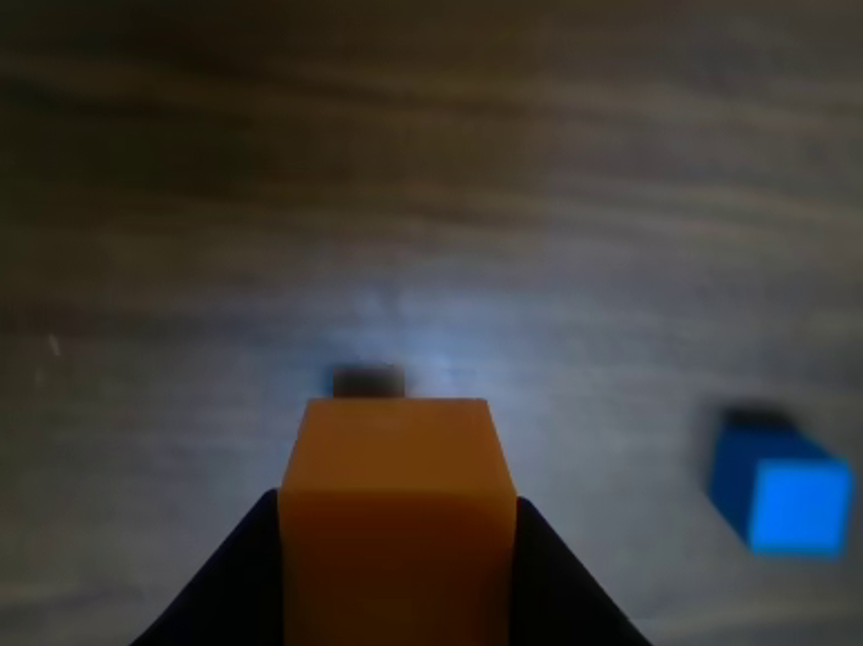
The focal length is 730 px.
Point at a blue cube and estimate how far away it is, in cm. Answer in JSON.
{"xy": [779, 490], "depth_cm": 20.3}
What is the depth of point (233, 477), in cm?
22.6
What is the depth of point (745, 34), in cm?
20.7
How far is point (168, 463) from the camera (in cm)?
22.5
